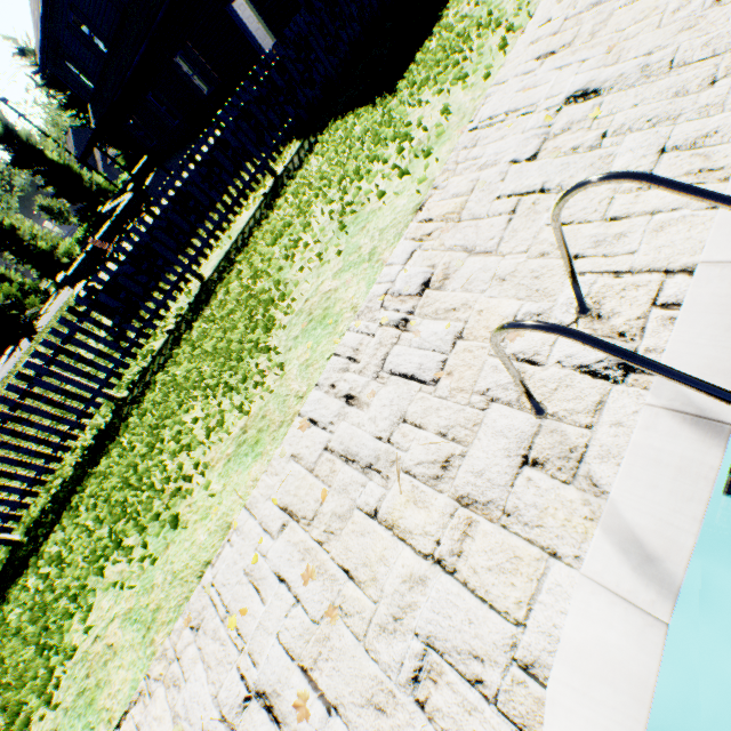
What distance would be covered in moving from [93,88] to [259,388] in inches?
1081

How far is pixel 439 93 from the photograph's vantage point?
15.9 feet

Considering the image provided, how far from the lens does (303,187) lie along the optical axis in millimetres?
6082

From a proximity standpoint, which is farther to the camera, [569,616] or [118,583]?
[118,583]

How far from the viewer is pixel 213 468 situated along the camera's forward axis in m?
3.79

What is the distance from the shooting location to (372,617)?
6.72 feet

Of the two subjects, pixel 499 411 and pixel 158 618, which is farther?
pixel 158 618

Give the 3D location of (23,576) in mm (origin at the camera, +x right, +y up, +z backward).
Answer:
(-4884, -3009, -5219)

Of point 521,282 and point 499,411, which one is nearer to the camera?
point 499,411

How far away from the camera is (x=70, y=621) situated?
3.93 meters

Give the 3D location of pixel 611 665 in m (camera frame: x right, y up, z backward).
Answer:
(0.94, -1.15, -1.40)

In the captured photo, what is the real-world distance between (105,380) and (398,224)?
566 cm

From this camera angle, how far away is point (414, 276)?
3.27 meters

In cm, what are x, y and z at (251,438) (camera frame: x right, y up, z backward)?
(-113, -72, -365)

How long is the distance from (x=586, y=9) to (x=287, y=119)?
554 centimetres

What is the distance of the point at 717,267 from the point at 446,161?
2.91 metres

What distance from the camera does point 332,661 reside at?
81.1 inches

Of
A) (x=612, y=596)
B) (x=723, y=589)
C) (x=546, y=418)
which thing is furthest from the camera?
(x=723, y=589)

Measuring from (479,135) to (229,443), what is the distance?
4.11m

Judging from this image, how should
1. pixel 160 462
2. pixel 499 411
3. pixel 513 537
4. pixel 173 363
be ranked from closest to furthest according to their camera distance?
pixel 513 537, pixel 499 411, pixel 160 462, pixel 173 363

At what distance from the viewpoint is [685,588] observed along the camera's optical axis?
3.12 m

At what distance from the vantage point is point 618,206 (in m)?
2.39

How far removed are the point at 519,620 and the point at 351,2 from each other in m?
10.9
